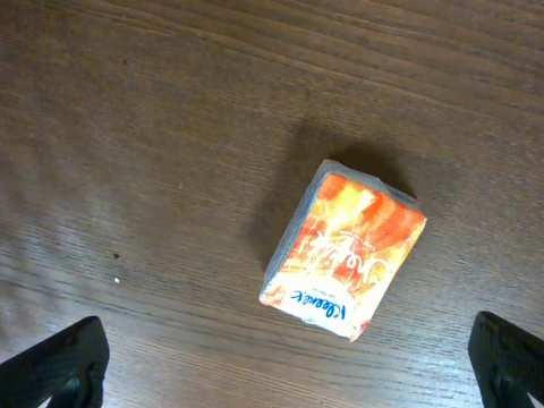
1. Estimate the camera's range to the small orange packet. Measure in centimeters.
17 centimetres.
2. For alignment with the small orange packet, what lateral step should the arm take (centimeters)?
3 centimetres right.
